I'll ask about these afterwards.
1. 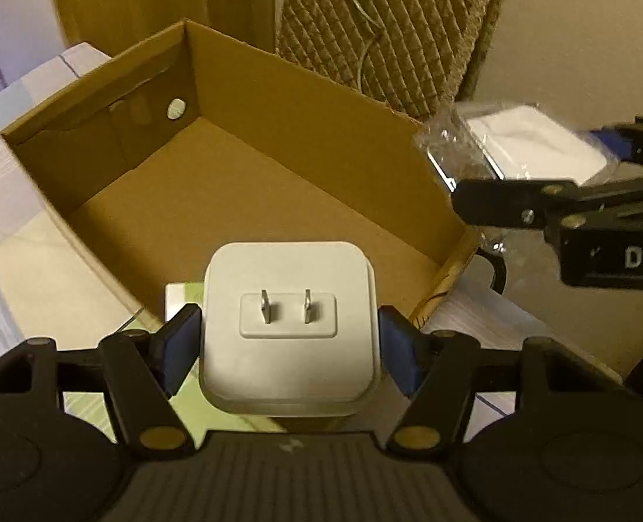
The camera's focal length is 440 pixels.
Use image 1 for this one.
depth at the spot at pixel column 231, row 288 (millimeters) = 138
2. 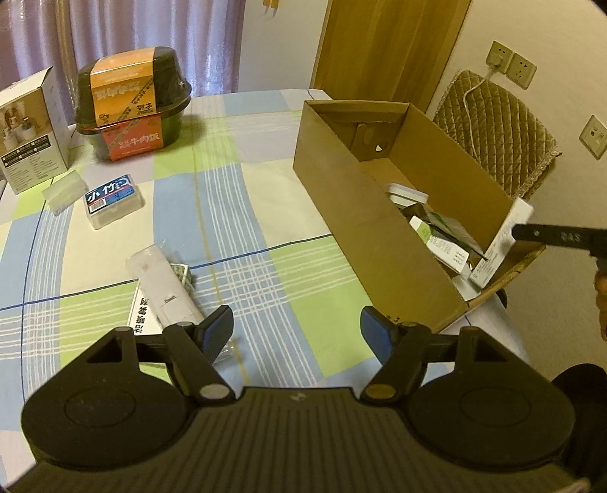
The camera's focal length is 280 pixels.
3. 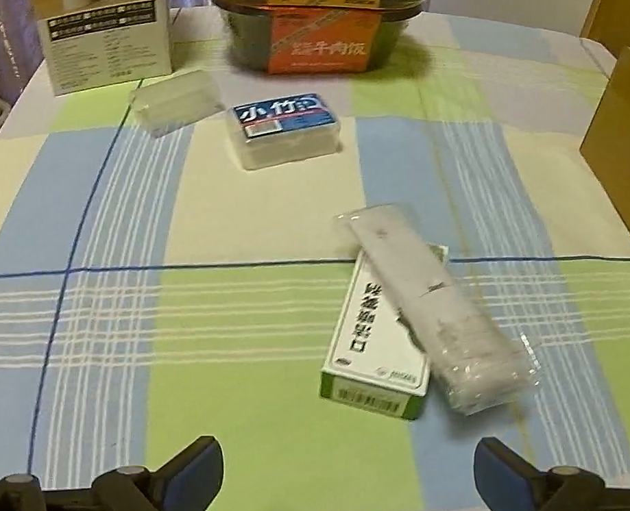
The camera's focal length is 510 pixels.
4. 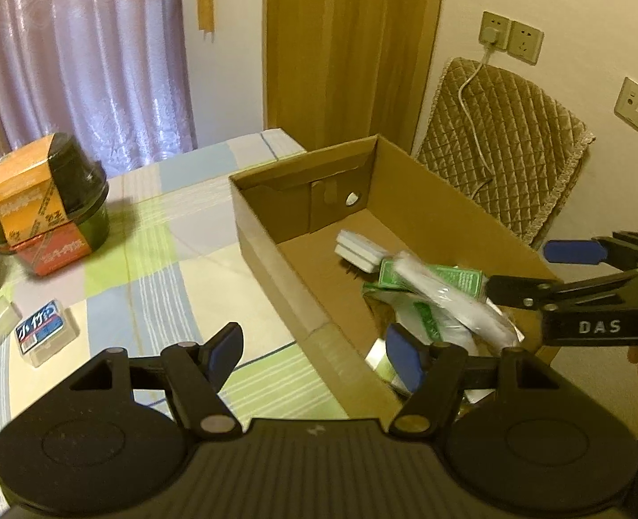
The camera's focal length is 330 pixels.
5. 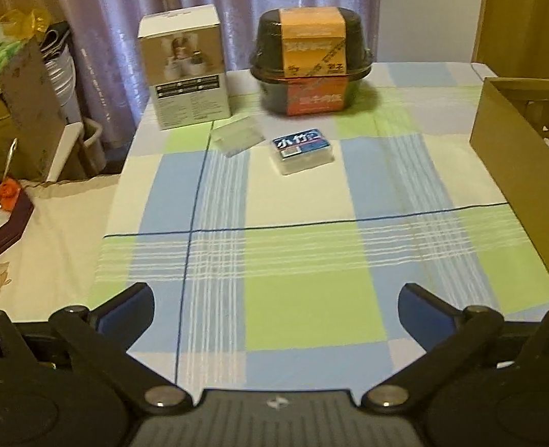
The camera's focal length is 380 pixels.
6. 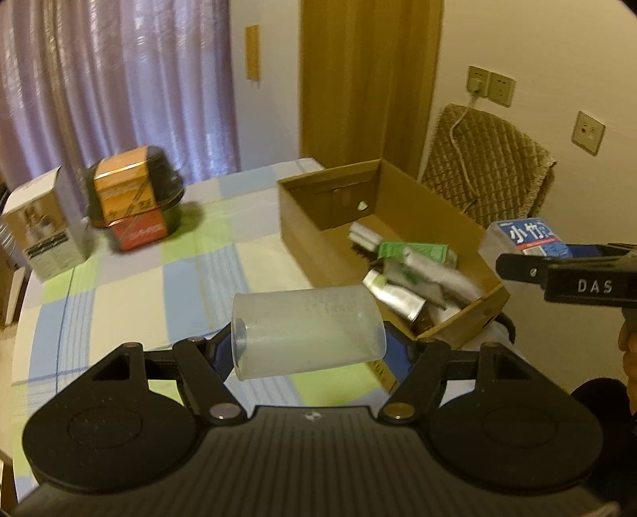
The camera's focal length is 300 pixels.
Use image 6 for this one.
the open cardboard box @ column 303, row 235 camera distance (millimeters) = 425
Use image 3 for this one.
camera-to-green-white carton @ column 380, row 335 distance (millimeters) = 275
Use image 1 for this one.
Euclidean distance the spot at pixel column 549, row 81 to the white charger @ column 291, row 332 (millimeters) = 722
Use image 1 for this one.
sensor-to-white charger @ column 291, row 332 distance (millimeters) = 131
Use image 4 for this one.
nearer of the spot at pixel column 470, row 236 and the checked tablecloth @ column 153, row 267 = spot at pixel column 470, row 236
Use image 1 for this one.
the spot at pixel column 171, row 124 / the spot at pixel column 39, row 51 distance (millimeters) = 516
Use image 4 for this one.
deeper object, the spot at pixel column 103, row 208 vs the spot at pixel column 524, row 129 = spot at pixel column 524, row 129
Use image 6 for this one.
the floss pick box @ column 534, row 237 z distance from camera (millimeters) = 188
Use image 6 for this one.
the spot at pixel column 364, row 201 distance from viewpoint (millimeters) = 577
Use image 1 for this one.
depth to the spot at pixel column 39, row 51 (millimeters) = 649
